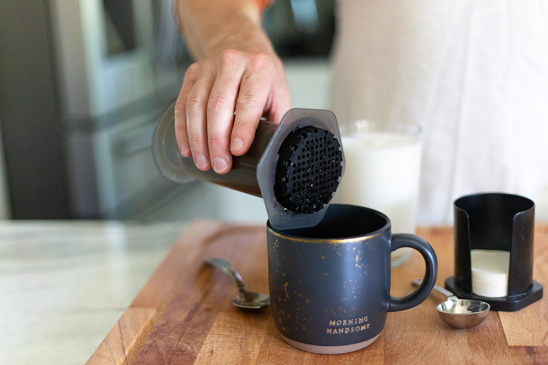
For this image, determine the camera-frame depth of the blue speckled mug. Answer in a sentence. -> From the lens, the blue speckled mug is about 554 millimetres away.
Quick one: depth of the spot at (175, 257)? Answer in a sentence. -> By my estimate, the spot at (175, 257) is 793 millimetres from the camera.
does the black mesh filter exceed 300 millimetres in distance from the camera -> Yes
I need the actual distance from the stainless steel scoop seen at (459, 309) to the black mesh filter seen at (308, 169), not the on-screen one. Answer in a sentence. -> Going straight from the stainless steel scoop seen at (459, 309) to the black mesh filter seen at (308, 169) covers 183 millimetres.
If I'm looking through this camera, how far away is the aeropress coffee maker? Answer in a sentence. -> In camera coordinates, the aeropress coffee maker has a depth of 556 millimetres.
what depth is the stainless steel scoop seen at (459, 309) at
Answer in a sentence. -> The camera is separated from the stainless steel scoop seen at (459, 309) by 628 millimetres.
